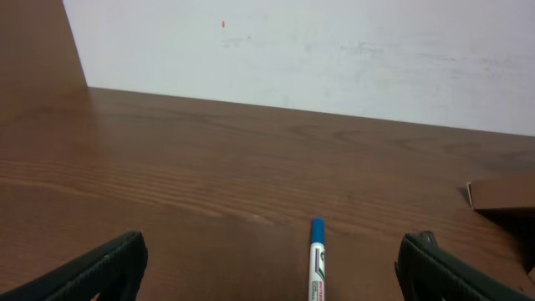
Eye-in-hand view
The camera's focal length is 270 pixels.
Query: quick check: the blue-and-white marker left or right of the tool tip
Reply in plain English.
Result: To grasp the blue-and-white marker, the jaws have to slide right.
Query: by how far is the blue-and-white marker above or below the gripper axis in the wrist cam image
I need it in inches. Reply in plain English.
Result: Viewed through the wrist-mounted camera, the blue-and-white marker is displaced vertically from the gripper's boresight by 5.6in down.
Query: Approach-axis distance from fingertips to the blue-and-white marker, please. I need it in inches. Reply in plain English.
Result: The remaining forward travel before the fingers are even with the blue-and-white marker is 4.1in.
